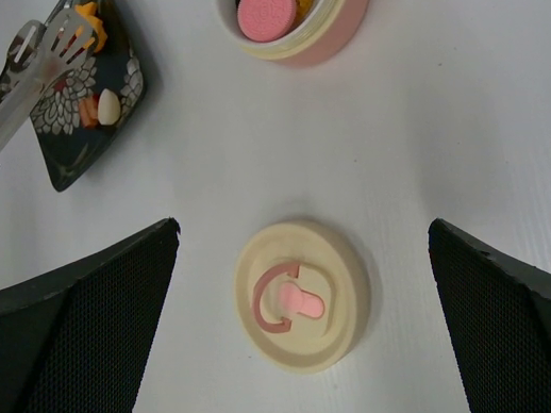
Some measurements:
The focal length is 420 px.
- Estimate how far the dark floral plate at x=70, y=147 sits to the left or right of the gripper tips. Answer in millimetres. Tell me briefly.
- Something like 274 mm to the left.
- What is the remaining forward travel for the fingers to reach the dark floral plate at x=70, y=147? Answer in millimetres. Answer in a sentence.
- It's 247 mm.
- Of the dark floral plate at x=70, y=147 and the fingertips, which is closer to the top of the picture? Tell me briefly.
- The dark floral plate at x=70, y=147 is closer to the top edge than the fingertips.
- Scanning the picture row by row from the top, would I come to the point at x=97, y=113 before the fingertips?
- Yes.
